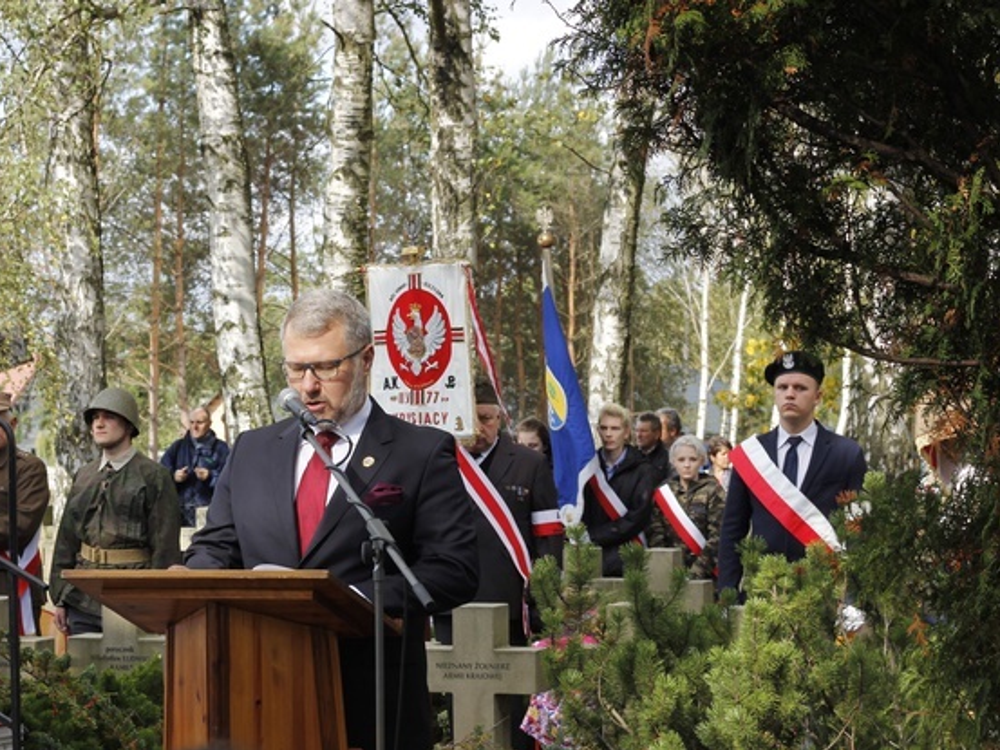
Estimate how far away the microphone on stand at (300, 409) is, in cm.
478.5
